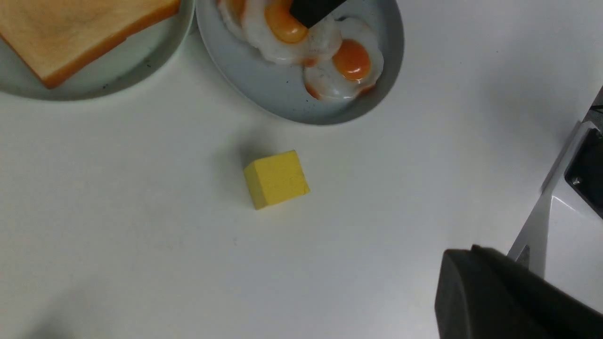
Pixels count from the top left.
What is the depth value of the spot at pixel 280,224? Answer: 34cm
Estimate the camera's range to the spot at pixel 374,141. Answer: 39cm
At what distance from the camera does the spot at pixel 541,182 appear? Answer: 45cm
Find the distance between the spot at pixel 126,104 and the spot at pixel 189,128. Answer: 5cm
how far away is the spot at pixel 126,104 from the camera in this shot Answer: 32cm
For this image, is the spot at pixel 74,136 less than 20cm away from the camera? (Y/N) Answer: N
